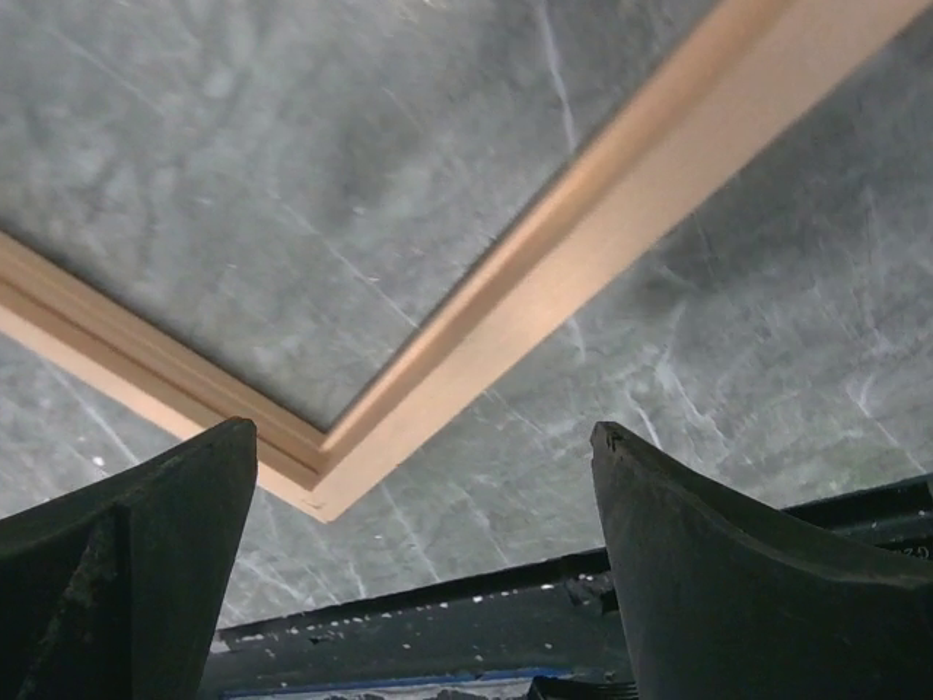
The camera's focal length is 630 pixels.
Q1. For the strip at (771,51), what's the left/right correction for the gripper?
A1. It's 0.06 metres to the right.

Q2. Along the line the hand is pointing, how far ahead of the fingertips does the strip at (771,51) lie?
A2. Around 0.03 metres to go.

